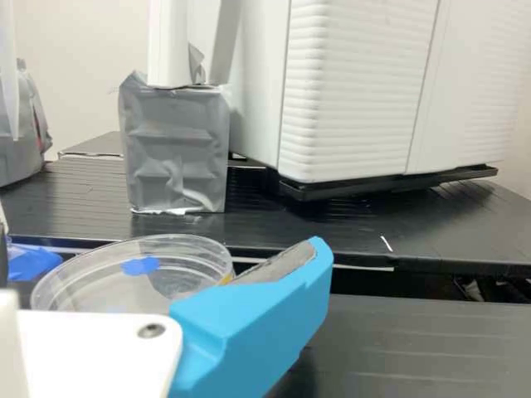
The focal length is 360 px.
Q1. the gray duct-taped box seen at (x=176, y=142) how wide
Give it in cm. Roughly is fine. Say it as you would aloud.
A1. Nine centimetres

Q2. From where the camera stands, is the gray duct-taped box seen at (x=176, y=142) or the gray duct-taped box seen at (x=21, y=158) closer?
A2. The gray duct-taped box seen at (x=176, y=142)

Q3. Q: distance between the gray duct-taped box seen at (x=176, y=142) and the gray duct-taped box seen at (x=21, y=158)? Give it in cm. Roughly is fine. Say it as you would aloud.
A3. Twenty-one centimetres

